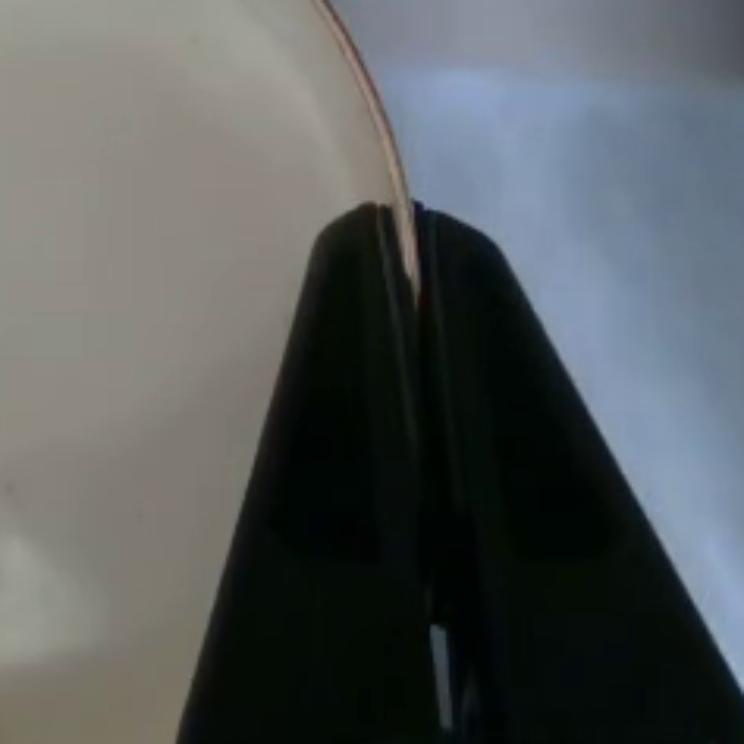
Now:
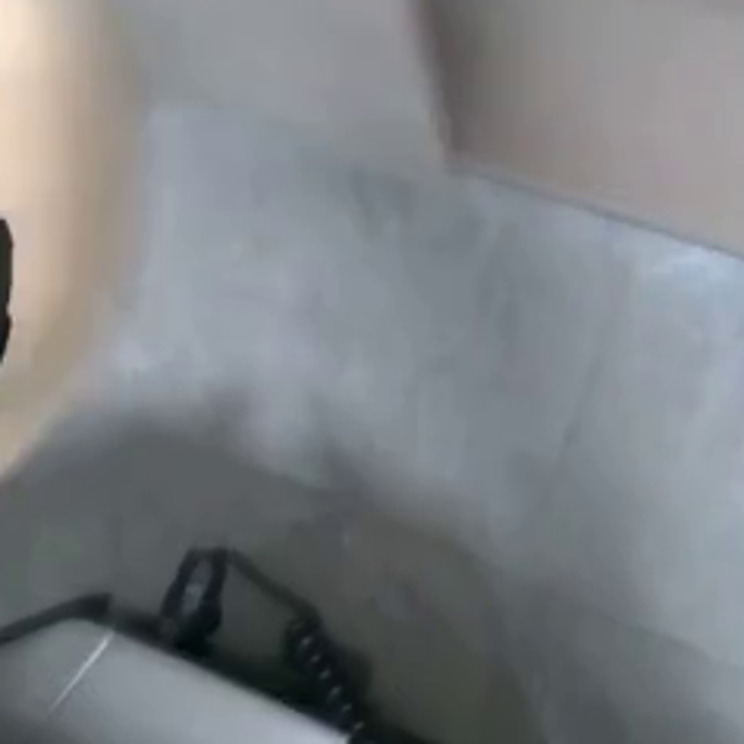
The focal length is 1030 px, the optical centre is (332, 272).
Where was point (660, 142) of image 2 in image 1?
out of view
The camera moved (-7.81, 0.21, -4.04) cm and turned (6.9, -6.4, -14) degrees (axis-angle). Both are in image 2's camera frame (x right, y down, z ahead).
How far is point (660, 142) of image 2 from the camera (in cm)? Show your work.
In image 1: out of view, so can't triangulate
Estimated depth ≈ 63.1 cm
